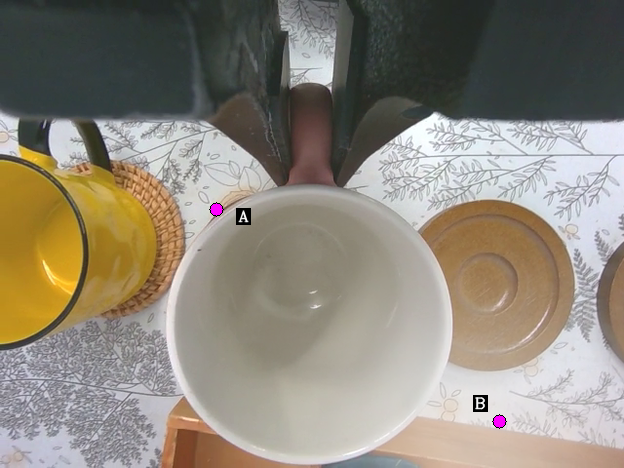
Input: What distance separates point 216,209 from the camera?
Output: 258 millimetres
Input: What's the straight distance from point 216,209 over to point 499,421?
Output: 237 millimetres
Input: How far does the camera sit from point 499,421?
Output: 252 millimetres
